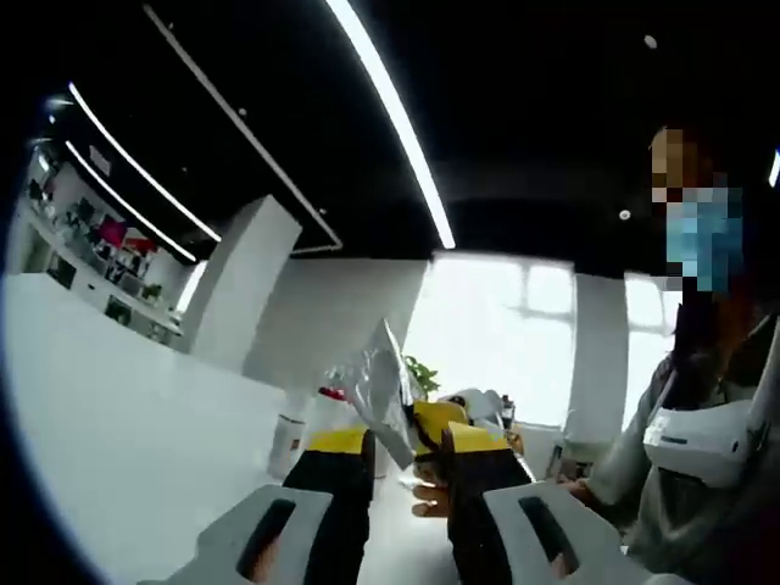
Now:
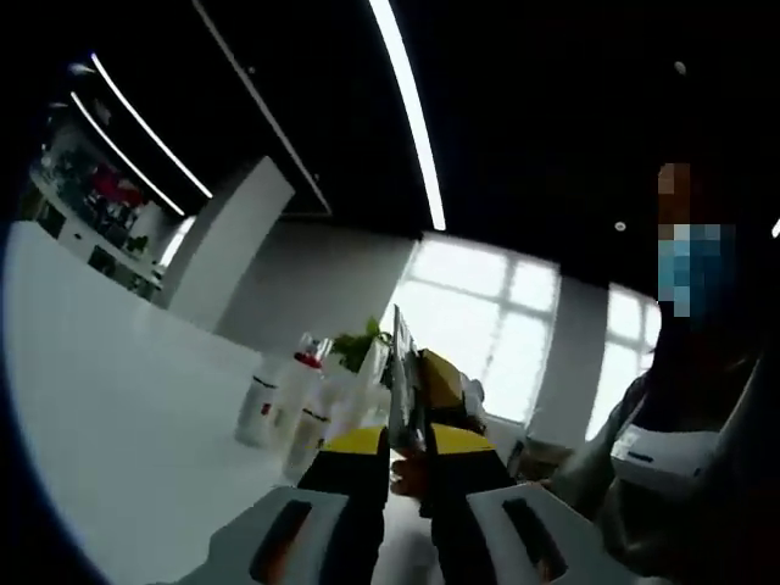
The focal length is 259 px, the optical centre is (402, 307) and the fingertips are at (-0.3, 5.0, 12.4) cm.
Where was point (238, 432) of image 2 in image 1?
[270, 470]
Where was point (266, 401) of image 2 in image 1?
[295, 437]
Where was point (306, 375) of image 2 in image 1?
[332, 409]
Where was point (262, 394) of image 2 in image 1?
[291, 430]
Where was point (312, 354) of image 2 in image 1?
[336, 387]
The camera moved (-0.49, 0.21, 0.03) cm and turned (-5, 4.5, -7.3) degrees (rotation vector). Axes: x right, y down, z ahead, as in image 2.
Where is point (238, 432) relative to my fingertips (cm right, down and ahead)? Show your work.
Match in image 1: (270, 470)
Lens distortion: too large to triangulate
Depth by eye ≈ 23.5 cm
Right of the camera ≈ -19.5 cm
Down from the camera ≈ 14.8 cm
From the fingertips = (right, down, depth) - fingertips = (-19.5, 14.8, 23.5) - (-0.3, 5.0, 12.4) = (-19.2, 9.8, 11.1) cm
Would the fingertips close on that exact spot? no
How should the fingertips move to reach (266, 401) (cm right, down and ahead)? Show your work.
Match in image 1: (295, 437)
Lens distortion: too large to triangulate
Depth by eye ≈ 25.6 cm
Right of the camera ≈ -15.8 cm
Down from the camera ≈ 10.9 cm
From the fingertips = (right, down, depth) - fingertips = (-15.8, 10.9, 25.6) - (-0.3, 5.0, 12.4) = (-15.5, 5.9, 13.2) cm
Would the fingertips close on that exact spot? no
